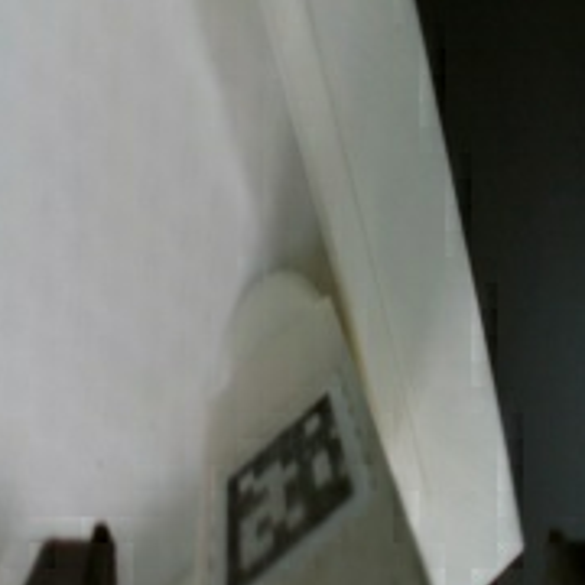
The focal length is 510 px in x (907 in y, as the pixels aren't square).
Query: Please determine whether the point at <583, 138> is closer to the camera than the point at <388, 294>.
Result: no
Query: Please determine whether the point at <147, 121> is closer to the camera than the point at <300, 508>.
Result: no
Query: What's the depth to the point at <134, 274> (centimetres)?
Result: 13.3 cm
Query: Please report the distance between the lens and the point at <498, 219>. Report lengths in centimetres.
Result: 14.7 cm
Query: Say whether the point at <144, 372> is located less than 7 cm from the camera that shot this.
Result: no
